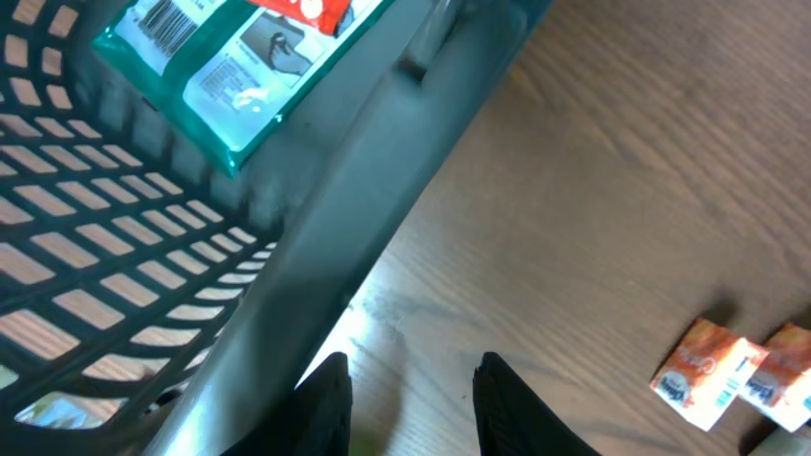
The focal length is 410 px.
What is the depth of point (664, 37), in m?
0.329
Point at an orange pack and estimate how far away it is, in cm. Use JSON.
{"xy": [714, 361], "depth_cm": 30.9}
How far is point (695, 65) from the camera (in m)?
0.330
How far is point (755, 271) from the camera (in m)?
0.347
